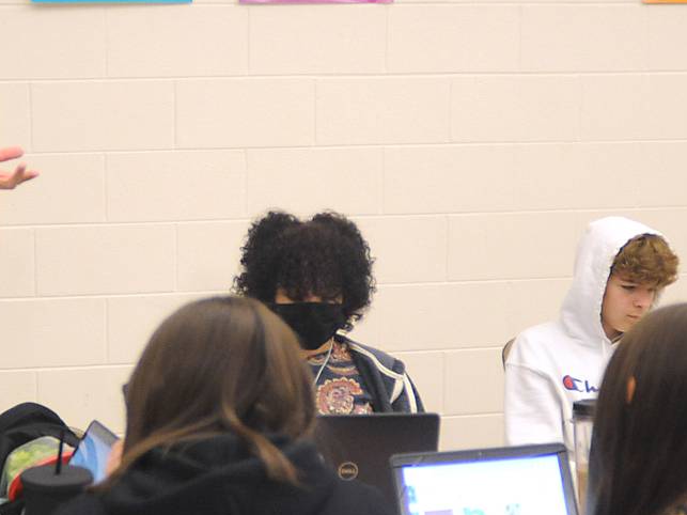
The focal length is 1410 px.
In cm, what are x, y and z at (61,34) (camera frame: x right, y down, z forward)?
(-78, -61, 384)

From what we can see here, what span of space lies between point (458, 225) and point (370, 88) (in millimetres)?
497

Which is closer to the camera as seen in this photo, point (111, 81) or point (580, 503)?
point (580, 503)

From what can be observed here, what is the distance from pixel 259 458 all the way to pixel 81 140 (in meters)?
2.54

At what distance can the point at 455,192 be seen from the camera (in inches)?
166

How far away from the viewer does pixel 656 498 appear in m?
1.79

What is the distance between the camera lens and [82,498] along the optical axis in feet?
5.11

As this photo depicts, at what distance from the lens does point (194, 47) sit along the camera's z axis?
3.95 meters

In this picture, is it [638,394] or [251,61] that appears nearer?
[638,394]

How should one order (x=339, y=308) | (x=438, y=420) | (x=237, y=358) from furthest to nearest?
(x=339, y=308), (x=438, y=420), (x=237, y=358)

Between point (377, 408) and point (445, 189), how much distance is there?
1.66 m

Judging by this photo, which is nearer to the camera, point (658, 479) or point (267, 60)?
point (658, 479)

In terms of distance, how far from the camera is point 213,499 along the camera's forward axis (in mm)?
1457

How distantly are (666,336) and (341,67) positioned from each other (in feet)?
7.87

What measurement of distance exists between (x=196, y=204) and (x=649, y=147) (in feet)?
4.62

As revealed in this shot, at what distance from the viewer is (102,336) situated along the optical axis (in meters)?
4.00

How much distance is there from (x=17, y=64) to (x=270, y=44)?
2.34 feet

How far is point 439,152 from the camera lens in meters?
4.19

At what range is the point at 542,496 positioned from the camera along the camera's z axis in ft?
7.41

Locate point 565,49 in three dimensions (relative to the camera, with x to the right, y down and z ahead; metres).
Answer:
(0.66, -0.62, 4.26)

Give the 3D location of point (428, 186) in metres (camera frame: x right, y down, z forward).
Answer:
(0.25, -0.21, 4.20)

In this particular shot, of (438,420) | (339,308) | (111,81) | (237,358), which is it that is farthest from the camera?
(111,81)

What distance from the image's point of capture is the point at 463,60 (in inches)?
164
